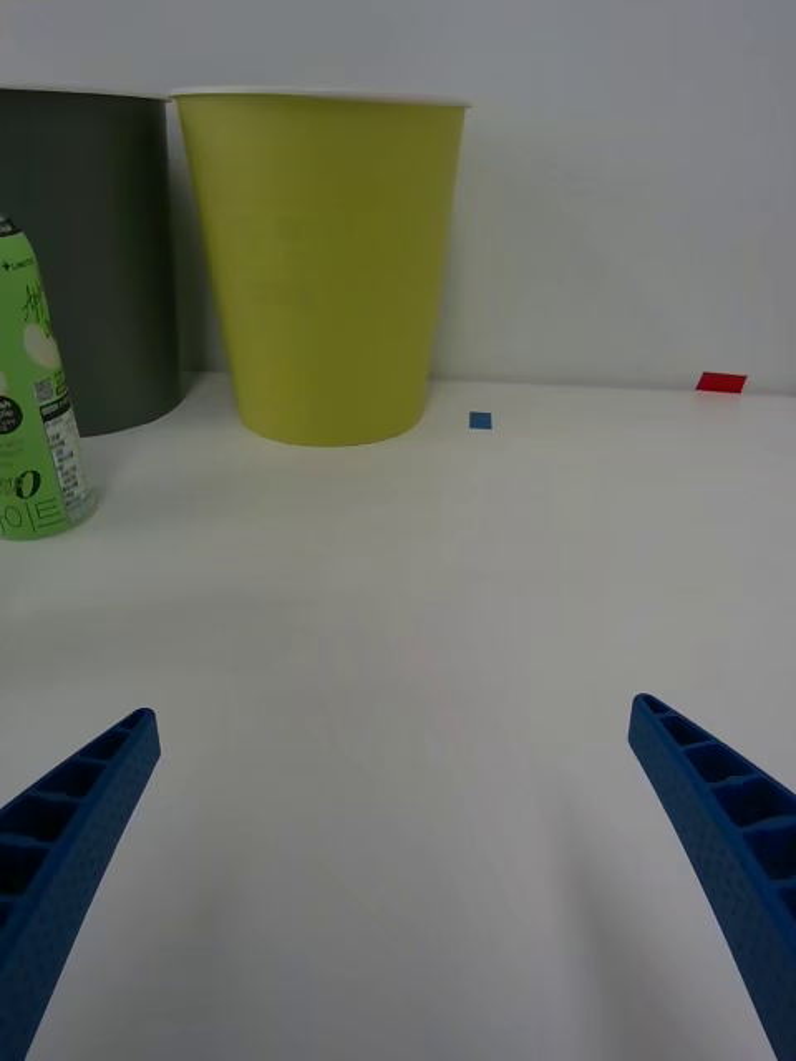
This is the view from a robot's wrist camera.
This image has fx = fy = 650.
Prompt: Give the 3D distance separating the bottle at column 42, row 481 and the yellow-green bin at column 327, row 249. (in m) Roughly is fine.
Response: 0.23 metres

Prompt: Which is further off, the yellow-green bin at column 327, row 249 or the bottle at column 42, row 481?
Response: the yellow-green bin

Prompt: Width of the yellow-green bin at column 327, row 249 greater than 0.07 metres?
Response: yes

